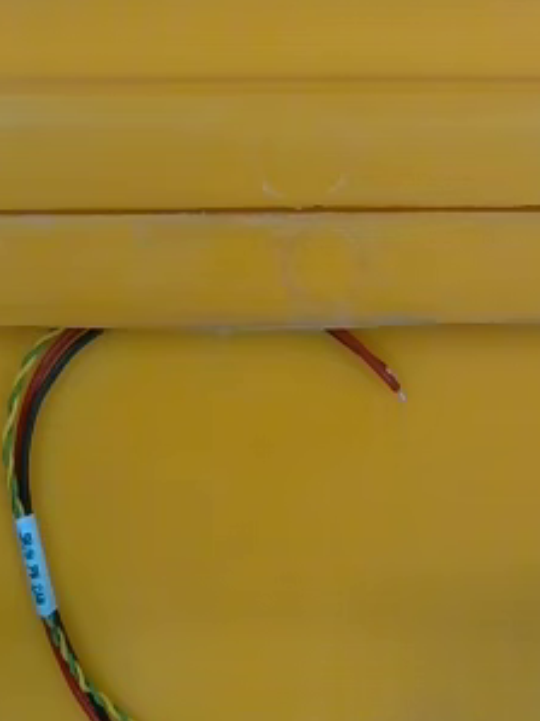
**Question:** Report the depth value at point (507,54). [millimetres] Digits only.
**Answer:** 184

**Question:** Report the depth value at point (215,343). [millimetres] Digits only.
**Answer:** 197

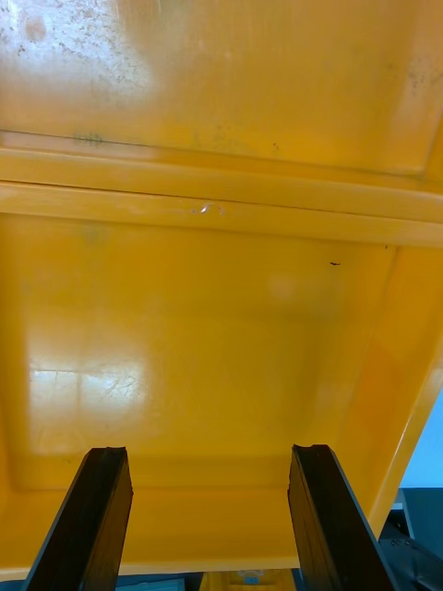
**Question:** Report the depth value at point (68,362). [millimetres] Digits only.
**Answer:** 285

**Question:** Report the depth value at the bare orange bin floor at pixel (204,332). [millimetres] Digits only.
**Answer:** 286

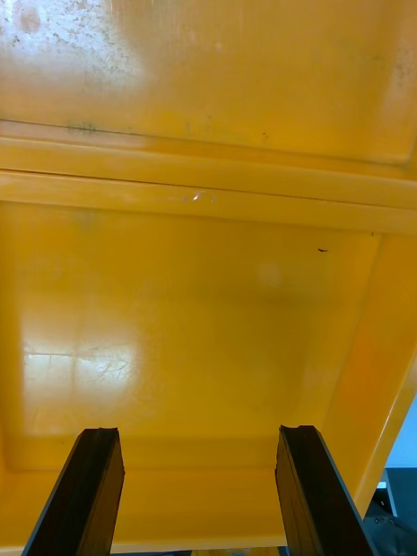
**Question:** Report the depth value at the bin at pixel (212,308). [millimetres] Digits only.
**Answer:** 283

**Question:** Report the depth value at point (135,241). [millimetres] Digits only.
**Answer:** 253

